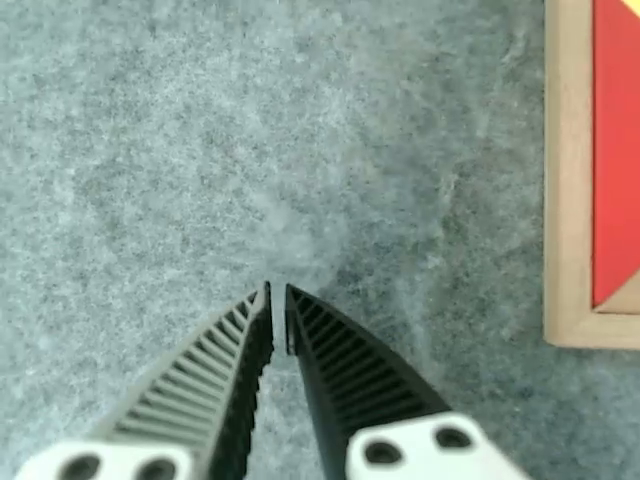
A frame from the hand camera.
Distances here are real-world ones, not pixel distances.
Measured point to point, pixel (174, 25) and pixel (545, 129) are 13 centimetres apart.
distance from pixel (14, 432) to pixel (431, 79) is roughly 18 centimetres
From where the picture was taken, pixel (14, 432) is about 15 centimetres away.
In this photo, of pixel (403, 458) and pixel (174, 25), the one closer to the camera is pixel (403, 458).
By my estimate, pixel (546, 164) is 14 centimetres from the camera.
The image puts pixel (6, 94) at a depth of 16 centimetres.
